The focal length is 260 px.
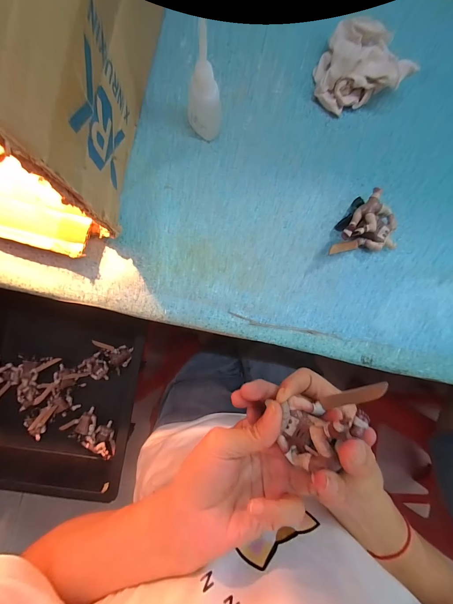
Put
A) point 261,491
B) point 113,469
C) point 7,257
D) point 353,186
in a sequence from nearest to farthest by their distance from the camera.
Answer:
1. point 261,491
2. point 7,257
3. point 353,186
4. point 113,469

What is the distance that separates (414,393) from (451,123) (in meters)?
0.755

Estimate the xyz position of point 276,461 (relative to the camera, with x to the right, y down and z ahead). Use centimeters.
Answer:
(3.6, 11.7, 19.3)

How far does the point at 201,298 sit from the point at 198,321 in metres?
0.023

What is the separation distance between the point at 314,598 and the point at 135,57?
1.353 ft

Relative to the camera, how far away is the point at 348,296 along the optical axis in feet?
0.893

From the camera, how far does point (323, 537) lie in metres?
0.211

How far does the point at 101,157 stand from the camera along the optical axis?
0.194m

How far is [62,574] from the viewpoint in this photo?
0.214 metres

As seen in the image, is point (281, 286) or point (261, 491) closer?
point (261, 491)

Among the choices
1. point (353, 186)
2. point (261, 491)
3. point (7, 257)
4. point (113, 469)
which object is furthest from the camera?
point (113, 469)

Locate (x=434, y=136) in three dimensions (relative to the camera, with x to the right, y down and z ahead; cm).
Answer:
(22.1, -17.6, 28.0)

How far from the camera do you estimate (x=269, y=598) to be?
16.0cm

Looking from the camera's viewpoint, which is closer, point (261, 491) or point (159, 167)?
point (261, 491)

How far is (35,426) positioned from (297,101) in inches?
26.32

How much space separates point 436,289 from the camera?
0.902ft

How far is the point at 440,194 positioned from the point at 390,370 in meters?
0.193

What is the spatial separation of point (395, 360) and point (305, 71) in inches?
12.31

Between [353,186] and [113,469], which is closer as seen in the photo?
[353,186]

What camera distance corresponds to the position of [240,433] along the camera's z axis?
0.572 ft

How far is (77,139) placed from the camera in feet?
0.505

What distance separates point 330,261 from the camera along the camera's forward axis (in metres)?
0.271

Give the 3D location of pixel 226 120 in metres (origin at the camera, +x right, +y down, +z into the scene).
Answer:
(0.000, -0.182, 0.264)
